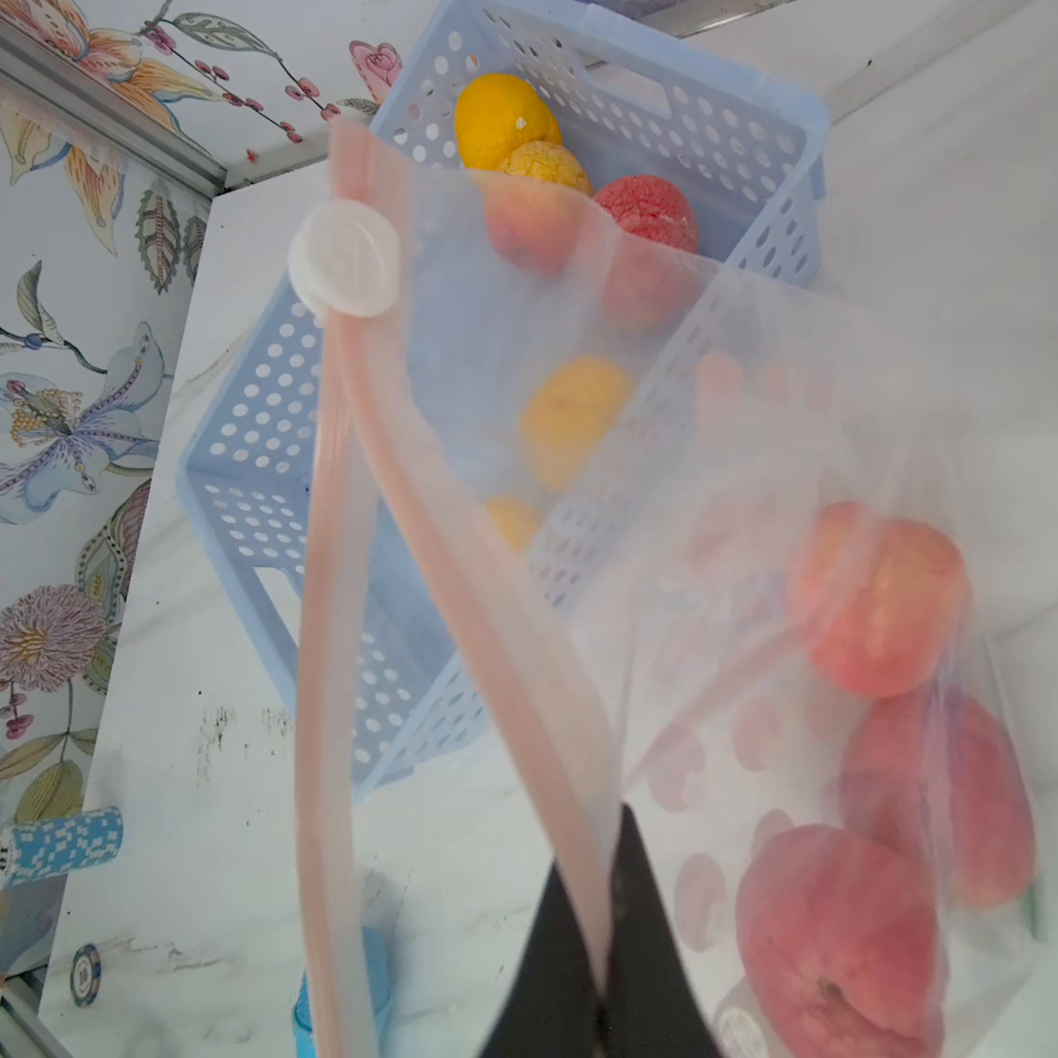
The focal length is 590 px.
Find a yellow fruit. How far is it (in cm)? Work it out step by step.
Location: (501, 119)
Endpoints: (455, 134), (542, 101)
Size in pixels = sqrt((542 - 455)^2 + (134 - 101)^2) = 93 px
Physical size ≈ 5.3 cm
Distance = focal length * physical size / size in pixels = 590 * 5.3 / 93 = 33.6 cm
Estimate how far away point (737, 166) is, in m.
0.287
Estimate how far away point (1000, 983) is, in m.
0.214
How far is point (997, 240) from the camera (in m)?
0.256
